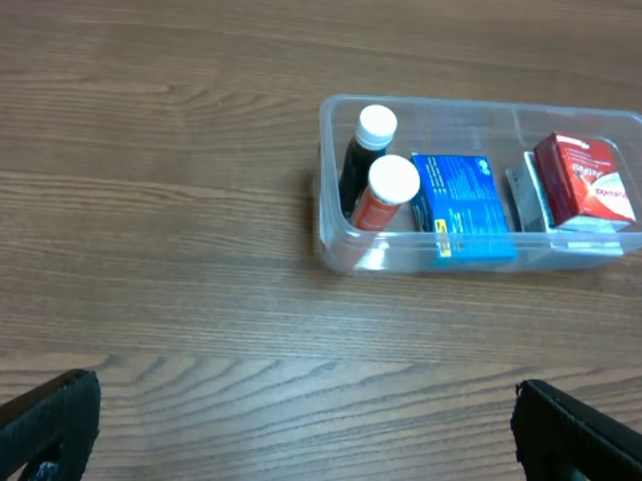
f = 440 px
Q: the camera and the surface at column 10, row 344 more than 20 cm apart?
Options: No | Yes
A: Yes
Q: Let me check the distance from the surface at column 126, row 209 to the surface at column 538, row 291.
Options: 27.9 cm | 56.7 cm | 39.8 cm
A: 39.8 cm
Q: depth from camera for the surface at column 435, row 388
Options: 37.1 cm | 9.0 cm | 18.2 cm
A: 37.1 cm
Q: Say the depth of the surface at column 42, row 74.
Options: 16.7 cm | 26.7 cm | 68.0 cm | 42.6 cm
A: 42.6 cm
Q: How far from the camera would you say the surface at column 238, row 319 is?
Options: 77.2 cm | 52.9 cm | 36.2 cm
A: 36.2 cm
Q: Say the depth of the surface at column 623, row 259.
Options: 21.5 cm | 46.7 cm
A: 46.7 cm
